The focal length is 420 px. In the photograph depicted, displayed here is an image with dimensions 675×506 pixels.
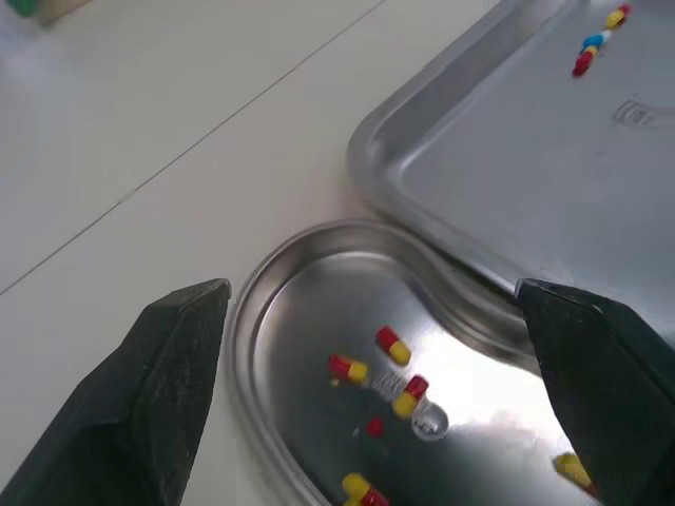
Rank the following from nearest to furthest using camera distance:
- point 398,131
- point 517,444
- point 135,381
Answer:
point 135,381 → point 517,444 → point 398,131

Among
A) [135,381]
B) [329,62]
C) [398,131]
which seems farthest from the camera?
[329,62]

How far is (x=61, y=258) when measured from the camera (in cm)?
25.8

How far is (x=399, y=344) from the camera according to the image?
7.20 inches

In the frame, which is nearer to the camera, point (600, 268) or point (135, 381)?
point (135, 381)

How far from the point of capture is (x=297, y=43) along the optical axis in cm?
33.6

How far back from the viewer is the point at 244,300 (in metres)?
0.188

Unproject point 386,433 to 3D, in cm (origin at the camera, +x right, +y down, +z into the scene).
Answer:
(1.9, 7.3, 16.9)

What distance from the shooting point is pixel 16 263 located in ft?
0.862

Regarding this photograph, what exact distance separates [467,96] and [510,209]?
3.58 inches

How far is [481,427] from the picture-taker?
0.164 m

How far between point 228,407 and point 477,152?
0.629 feet

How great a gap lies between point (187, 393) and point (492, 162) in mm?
214

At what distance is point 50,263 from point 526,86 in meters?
0.321

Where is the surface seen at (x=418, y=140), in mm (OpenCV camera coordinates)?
(48, -68, 251)

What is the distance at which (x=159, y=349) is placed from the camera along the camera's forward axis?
2.55 inches

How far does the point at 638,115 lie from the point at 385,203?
164 mm

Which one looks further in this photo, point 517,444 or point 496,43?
point 496,43

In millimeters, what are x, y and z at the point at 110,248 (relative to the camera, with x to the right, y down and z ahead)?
(-141, -3, 255)

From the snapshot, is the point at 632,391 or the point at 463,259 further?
the point at 463,259

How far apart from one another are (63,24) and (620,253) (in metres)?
0.531

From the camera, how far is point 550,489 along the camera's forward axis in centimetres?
15.0

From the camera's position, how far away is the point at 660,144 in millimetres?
225
